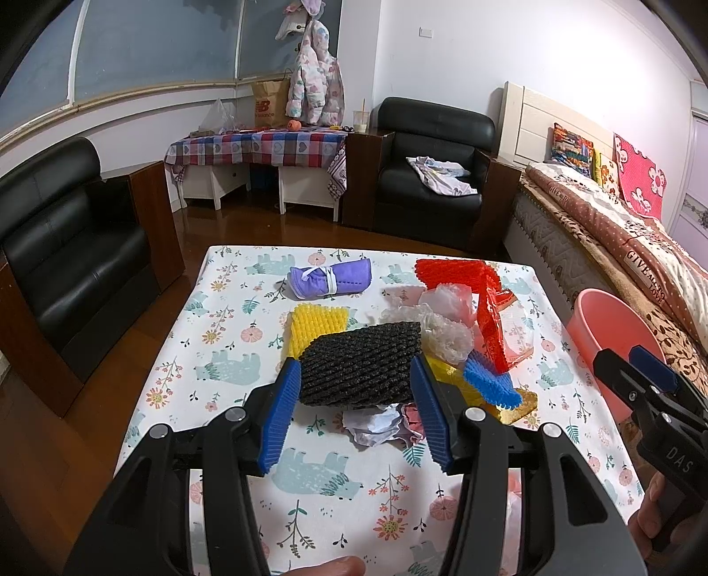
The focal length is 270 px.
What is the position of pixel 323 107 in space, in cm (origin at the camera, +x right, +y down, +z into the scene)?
(-20.7, -120.4, 147.1)

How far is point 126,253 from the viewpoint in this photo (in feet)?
2.269

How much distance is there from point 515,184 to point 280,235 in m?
1.278

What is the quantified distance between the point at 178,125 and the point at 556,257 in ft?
7.725

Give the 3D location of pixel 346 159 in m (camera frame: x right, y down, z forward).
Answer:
(-0.043, -0.674, 1.275)

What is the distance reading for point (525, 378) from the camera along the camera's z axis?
0.800 feet

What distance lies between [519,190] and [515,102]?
31.62 inches

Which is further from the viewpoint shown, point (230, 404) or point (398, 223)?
point (398, 223)

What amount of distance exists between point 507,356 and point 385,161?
135.3cm

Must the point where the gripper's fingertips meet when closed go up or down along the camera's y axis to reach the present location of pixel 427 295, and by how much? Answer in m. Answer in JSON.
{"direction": "up", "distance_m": 0.031}

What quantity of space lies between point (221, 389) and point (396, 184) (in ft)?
4.203

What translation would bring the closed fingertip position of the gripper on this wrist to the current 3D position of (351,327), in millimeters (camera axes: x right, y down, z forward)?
(-4, 3, 159)

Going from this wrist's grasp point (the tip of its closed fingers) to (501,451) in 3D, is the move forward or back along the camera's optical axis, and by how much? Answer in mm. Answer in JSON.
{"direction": "back", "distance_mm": 74}

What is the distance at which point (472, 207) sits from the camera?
1.222 m

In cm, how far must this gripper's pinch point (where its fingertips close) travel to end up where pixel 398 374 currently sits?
5.7

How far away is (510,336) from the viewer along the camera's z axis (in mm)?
292

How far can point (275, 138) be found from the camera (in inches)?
51.01

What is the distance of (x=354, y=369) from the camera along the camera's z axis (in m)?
0.189

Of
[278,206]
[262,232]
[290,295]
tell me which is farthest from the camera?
[278,206]

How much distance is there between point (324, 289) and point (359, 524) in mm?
241

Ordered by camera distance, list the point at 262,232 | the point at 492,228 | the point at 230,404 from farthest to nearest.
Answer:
1. the point at 262,232
2. the point at 492,228
3. the point at 230,404

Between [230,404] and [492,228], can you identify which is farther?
[492,228]

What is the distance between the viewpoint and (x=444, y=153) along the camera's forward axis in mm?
1494

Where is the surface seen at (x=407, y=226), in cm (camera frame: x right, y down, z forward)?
(28.2, -35.1, 141.3)

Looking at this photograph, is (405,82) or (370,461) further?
(405,82)

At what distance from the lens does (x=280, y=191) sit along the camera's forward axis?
1.532 metres

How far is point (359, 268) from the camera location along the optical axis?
1.060 ft
